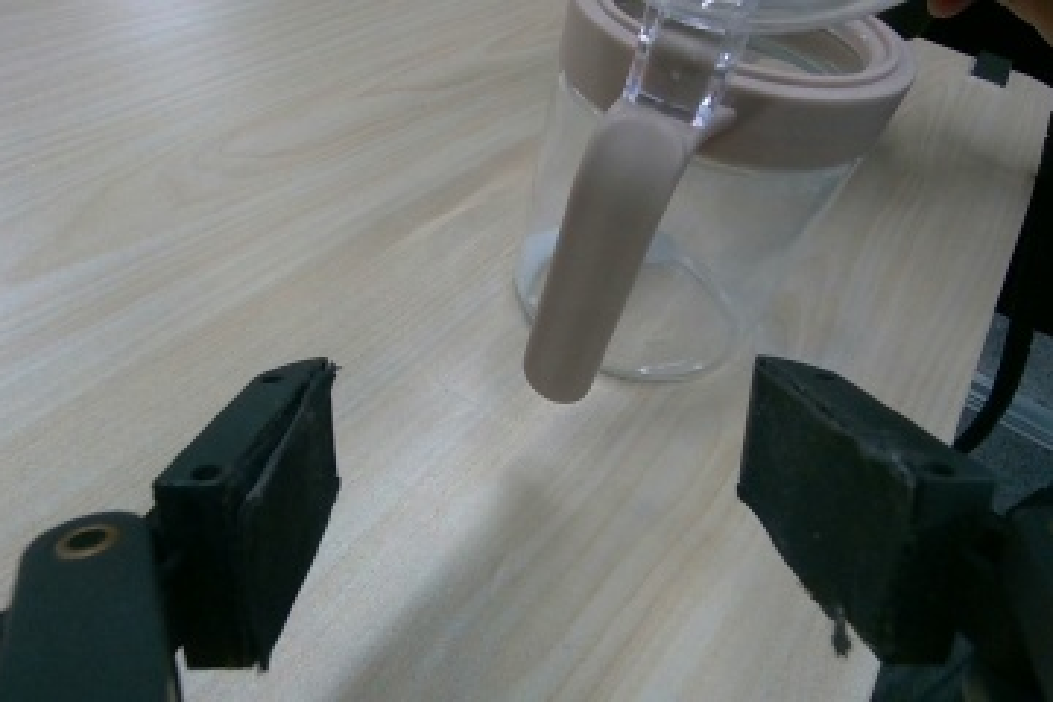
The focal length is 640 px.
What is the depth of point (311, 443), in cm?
8.8
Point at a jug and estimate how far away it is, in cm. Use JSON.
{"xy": [621, 253], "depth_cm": 12.2}
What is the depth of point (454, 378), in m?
0.183
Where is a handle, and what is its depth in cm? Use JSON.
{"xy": [639, 150], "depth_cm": 11.3}
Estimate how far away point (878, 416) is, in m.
0.078
